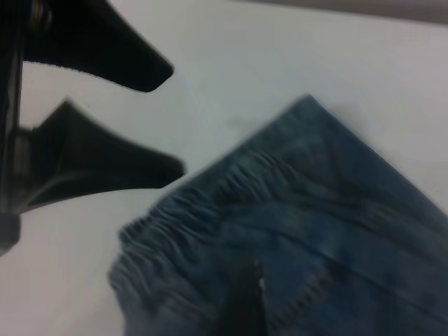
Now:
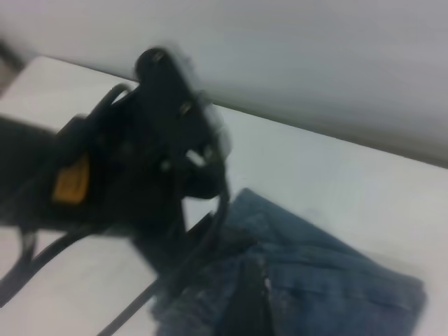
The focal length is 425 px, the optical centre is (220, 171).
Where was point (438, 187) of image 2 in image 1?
out of view
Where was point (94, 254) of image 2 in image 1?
[83, 218]
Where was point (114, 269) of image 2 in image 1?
[107, 237]
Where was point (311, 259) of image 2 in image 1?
[402, 222]
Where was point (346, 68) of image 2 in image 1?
out of view
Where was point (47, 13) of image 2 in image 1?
out of view
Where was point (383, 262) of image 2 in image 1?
out of view
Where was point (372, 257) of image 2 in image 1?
out of view
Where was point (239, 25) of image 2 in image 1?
out of view
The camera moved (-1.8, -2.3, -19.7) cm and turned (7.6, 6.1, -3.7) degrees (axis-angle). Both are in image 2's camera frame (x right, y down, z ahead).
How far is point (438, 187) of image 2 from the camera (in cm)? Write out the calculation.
Match in image 1: out of view, so can't triangulate
Depth by eye ~ 49.2 cm
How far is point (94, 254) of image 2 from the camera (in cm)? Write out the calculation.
Match in image 1: (83, 218)
Lens distortion: small
Corrected for the turn = (83, 218) rotated by (-7.6, -6.1, 3.7) degrees = (22, 268)
Disparity in x = 22 - 94 = -72 px
Pixels from centre = 22 - 220 = -198 px
Depth = (focal length * move right - pixels from centre * move ahead) / disparity = (425 * (-1.8) - (-198) * (-19.7)) / (-72) = (-765 - 3900.6) / (-72) = -4665.6 / (-72) = 64.8 cm
